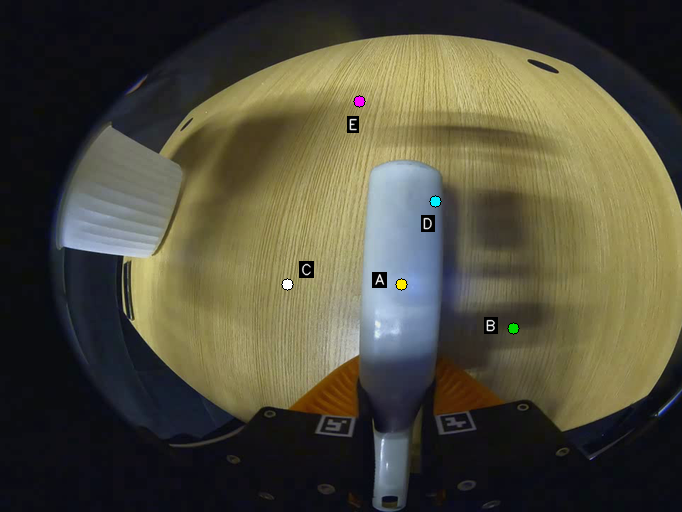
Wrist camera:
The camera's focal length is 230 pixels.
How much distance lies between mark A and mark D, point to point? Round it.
4cm.
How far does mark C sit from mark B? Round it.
16cm.
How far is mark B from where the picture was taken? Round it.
10cm.
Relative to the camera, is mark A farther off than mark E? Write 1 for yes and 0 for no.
0
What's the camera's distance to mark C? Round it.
17cm.
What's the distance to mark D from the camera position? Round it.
9cm.
